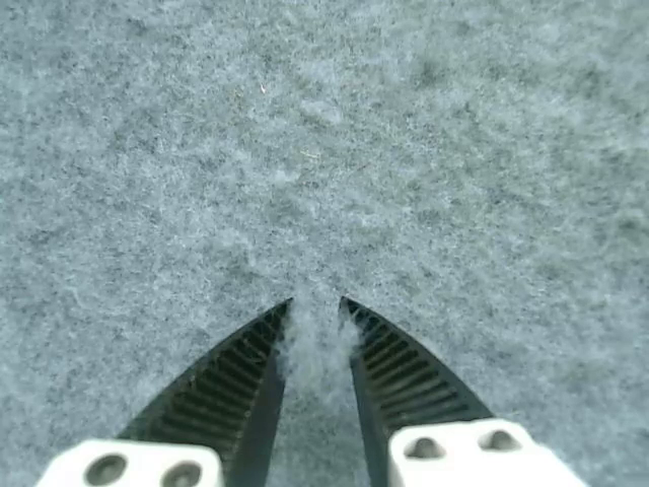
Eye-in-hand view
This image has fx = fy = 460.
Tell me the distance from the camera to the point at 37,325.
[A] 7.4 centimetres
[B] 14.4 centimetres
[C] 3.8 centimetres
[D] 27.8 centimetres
[B]
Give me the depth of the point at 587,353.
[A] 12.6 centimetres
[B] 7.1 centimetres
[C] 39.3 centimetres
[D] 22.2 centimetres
[A]
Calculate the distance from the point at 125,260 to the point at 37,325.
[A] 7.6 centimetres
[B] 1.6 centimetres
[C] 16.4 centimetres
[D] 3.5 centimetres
[D]
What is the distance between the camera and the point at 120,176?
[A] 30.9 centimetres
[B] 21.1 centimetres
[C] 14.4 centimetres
[C]
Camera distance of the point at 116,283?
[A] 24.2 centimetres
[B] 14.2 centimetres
[B]
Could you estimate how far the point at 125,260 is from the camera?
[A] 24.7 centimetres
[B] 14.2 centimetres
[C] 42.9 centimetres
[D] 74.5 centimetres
[B]
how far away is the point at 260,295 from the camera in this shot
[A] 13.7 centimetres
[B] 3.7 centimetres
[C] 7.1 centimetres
[A]
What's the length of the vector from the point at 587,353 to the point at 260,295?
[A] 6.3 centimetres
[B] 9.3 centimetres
[B]
